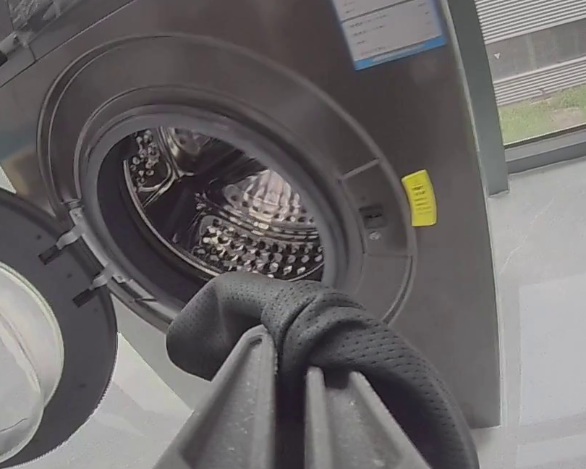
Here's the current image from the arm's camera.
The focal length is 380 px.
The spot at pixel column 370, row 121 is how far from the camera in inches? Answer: Approx. 10.9 inches
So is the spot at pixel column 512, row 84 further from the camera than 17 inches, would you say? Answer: Yes
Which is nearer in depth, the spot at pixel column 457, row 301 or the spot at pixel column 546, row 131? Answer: The spot at pixel column 457, row 301
